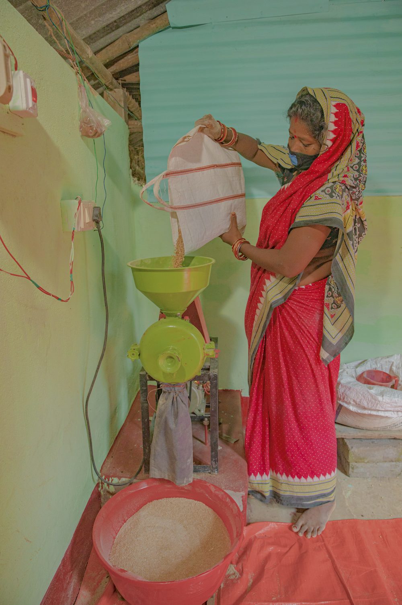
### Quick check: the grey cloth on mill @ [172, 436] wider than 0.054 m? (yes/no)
yes

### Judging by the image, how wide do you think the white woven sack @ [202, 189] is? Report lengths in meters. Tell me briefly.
The real-world width of the white woven sack @ [202, 189] is close to 0.35 m.

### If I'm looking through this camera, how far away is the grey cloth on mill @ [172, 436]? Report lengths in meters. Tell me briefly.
The grey cloth on mill @ [172, 436] is at a depth of 1.50 m.

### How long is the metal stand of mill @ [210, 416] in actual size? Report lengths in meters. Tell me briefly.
Taking its longest dimension, the metal stand of mill @ [210, 416] measures about 0.52 m.

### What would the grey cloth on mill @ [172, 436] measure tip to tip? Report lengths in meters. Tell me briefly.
Judging from the image, the grey cloth on mill @ [172, 436] is about 0.32 m long.

